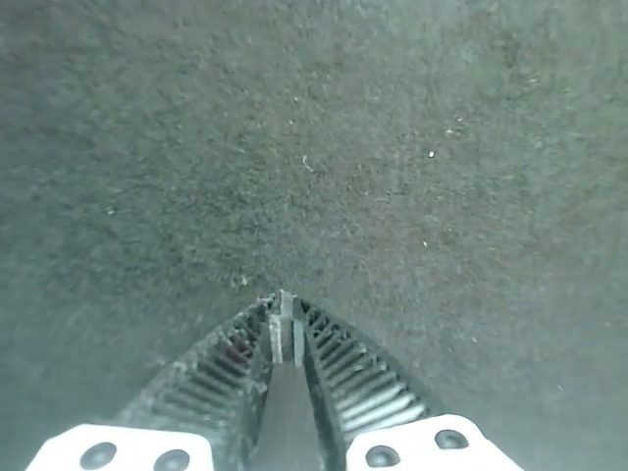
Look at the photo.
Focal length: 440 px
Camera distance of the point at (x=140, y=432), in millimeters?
75mm.
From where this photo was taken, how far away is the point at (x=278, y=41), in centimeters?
13.4cm.
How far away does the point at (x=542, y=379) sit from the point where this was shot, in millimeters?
163mm.
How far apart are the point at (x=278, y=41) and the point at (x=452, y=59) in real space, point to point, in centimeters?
5.5cm.
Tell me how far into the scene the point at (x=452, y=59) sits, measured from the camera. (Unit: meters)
0.140m.
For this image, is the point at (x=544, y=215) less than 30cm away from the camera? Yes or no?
Yes.
